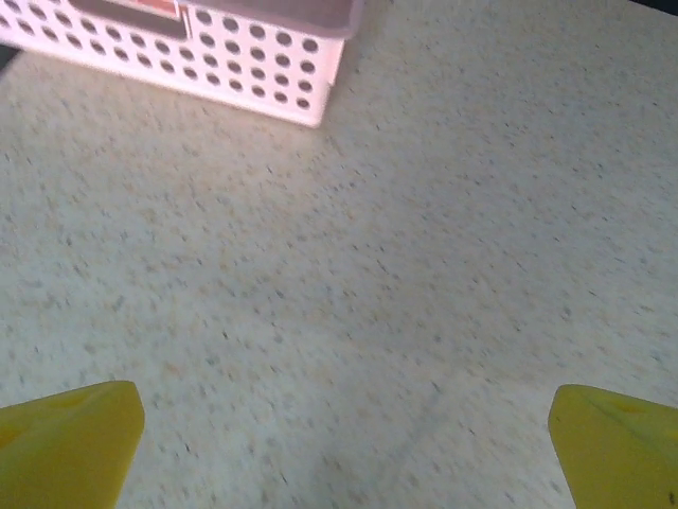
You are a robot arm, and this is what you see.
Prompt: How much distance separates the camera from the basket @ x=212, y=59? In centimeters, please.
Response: Approx. 24.9 cm

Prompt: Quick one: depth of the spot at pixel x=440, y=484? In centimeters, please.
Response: Approx. 20.7 cm

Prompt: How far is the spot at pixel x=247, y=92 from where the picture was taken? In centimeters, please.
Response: Approx. 26.5 cm

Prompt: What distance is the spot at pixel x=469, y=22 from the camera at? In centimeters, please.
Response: Approx. 38.4 cm

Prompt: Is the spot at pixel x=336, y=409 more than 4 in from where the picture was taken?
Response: Yes

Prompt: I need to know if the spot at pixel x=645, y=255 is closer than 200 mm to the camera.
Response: No

